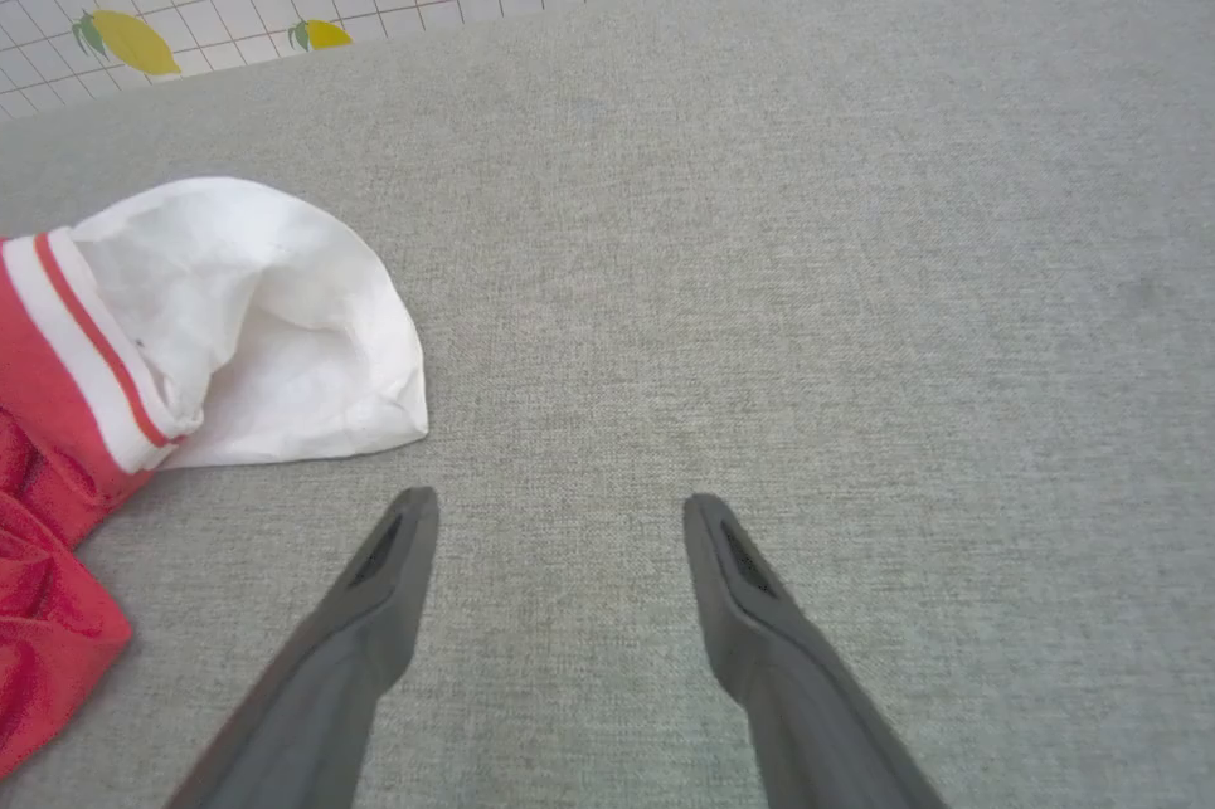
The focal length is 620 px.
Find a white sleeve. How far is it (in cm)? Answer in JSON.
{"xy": [259, 329], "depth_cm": 16.8}
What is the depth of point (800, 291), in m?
0.162
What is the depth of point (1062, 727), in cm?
11.0
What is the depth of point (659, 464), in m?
0.144
